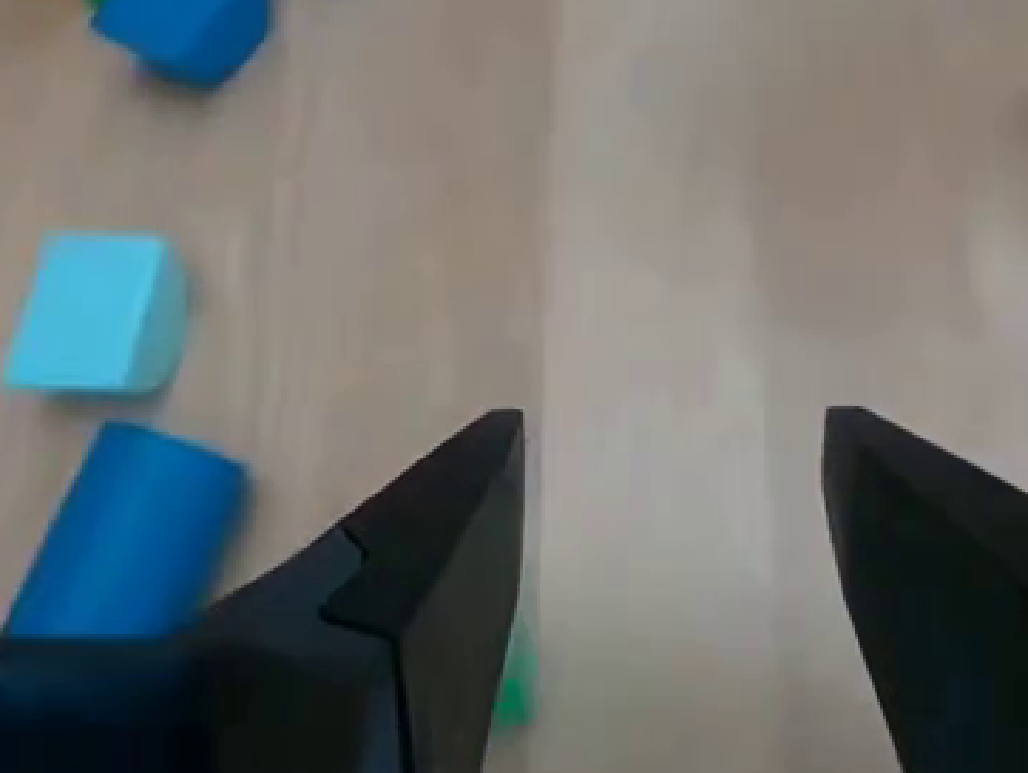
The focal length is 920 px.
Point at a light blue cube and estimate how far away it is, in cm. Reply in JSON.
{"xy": [95, 319], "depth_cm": 19.7}
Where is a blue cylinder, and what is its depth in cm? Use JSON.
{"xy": [123, 535], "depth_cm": 16.6}
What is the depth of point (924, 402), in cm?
18.9
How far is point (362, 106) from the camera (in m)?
0.235
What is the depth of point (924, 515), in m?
0.078
